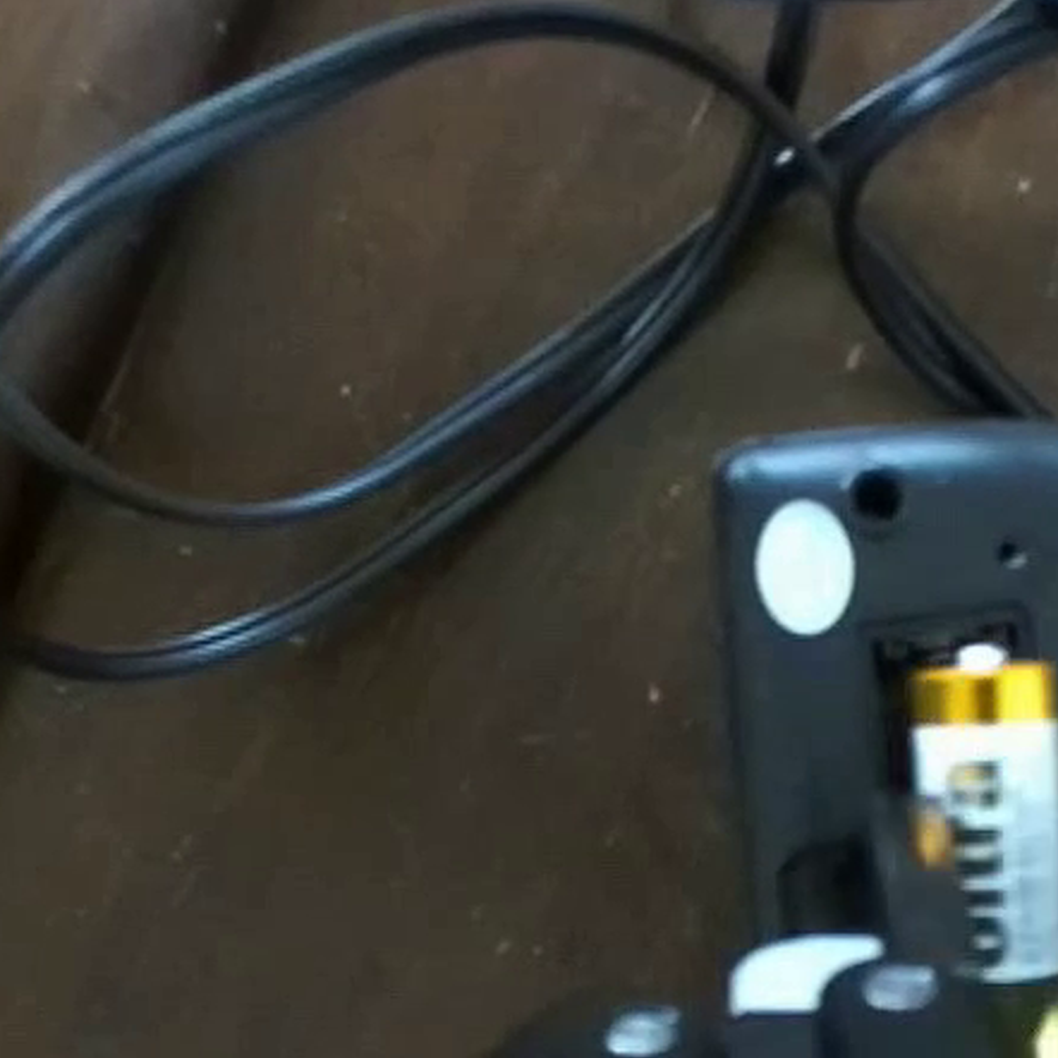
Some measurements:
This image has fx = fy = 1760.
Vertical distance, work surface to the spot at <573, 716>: 0 millimetres
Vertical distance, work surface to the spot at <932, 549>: 44 millimetres
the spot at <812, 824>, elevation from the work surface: 44 millimetres
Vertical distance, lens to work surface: 219 millimetres
